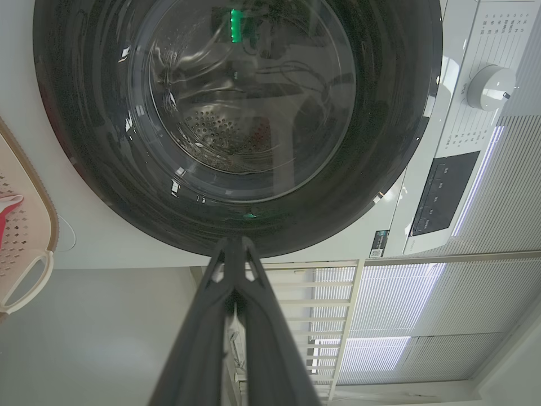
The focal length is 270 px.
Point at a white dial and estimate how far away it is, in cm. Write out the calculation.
Location: (492, 85)
Endpoints: (485, 110), (497, 66)
Size in pixels = √((497 - 485)² + (110 - 66)²) = 46 px
Physical size ≈ 5.5 cm
Depth = focal length · physical size / size in pixels = 270 · 5.5 / 46 = 32.3 cm
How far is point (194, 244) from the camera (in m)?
0.47
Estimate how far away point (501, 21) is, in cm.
30.9
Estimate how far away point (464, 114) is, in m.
0.36
